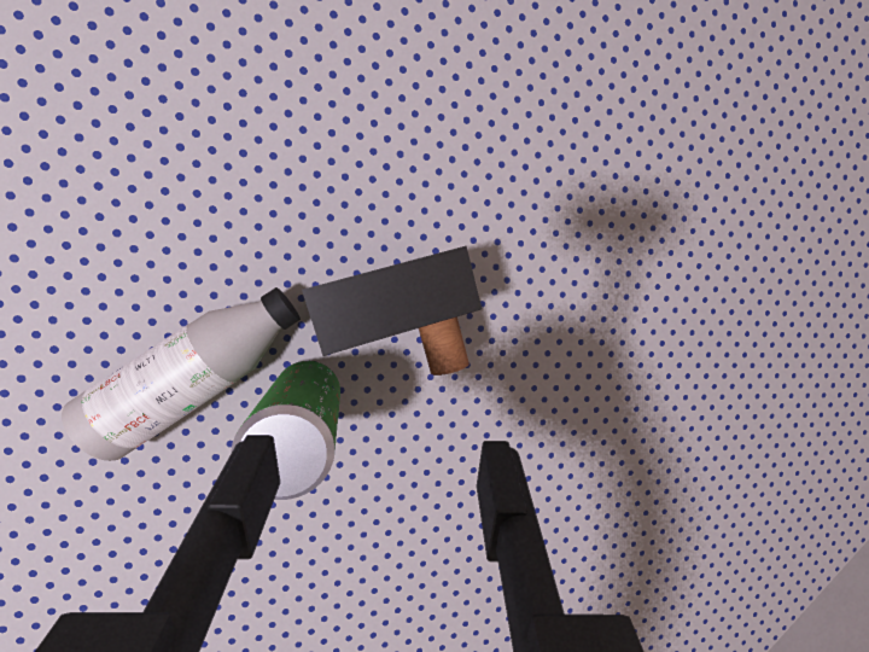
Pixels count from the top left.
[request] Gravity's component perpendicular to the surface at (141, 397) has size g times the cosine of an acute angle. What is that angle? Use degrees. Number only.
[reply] 1
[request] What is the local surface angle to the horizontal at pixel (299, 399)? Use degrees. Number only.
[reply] 90
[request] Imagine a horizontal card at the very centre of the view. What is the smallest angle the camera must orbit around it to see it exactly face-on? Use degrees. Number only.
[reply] 13
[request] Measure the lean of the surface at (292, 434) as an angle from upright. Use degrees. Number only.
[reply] 90
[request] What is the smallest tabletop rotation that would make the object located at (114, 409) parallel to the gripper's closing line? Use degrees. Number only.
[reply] 36
